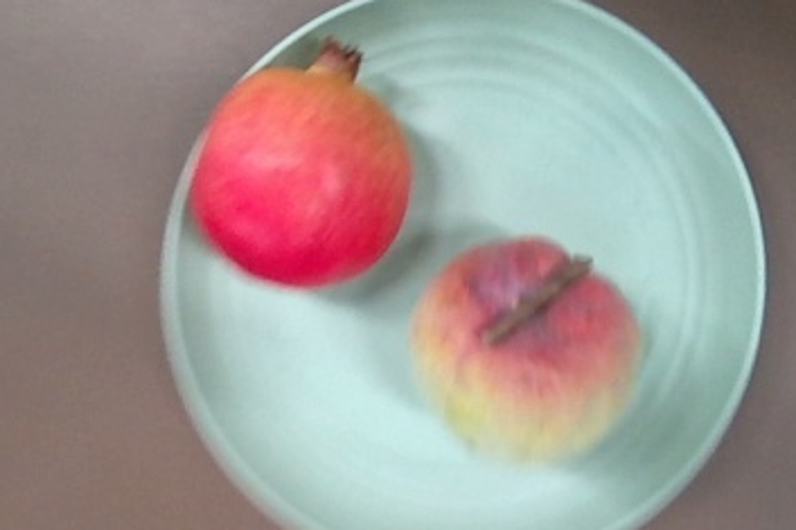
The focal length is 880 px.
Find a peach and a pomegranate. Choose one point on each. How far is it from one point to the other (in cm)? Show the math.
Peach: at (522, 337), depth ≈ 29.9 cm
Pomegranate: at (301, 172), depth ≈ 28.8 cm
Difference across the image ≈ 9.2 cm
Depth difference = 29.9 - 28.8 = 1.1 cm
Straight-line distance = √(difference across the image² + depth difference²) = √(9.2² + 1.1²) = 9.3 cm
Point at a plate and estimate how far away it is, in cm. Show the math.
Position in the image: (551, 122)
Edge pixels: (161, 280), (763, 280)
Size in pixels = 763 - 161 = 602 px
Actual size ≈ 23.4 cm
Distance = focal length · actual size / size in pixels = 880 · 23.4 / 602 = 34.2 cm
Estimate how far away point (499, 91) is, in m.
0.33
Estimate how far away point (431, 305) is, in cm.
31.8
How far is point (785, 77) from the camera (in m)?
0.32
